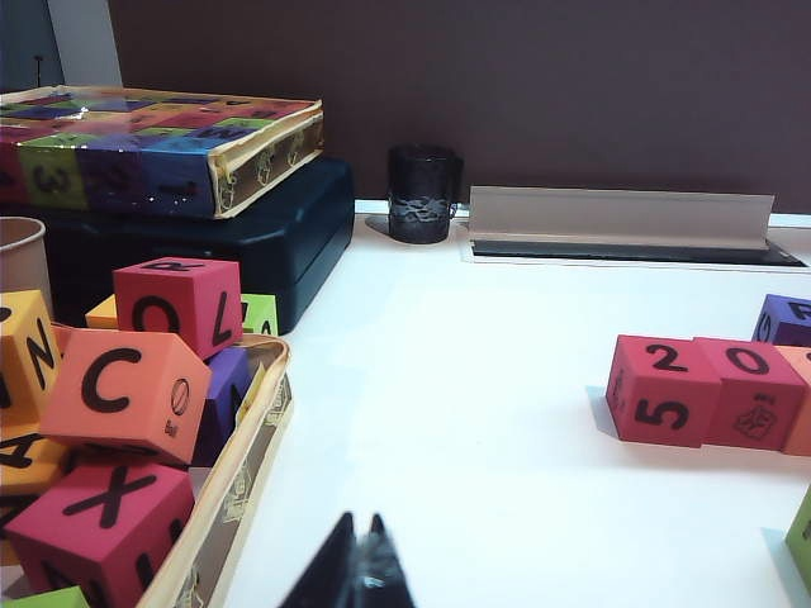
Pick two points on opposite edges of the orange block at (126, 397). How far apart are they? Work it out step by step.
Actual size ≈ 5.4 cm
Edge pixels: (115, 449), (141, 332)
Size in the image = √((141 - 115)² + (449 - 332)²) = 120 px
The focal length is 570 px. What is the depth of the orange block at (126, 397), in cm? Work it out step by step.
Distance from the camera = focal length × actual size / size in the image = 570 × 5.4 / 120 = 25.6 cm
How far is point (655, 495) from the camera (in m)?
0.327
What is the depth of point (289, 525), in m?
0.302
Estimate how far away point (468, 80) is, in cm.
67.9
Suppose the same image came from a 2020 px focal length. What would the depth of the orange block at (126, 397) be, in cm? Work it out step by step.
Distance from the camera = focal length × actual size / size in the image = 2020 × 5.4 / 120 = 90.9 cm
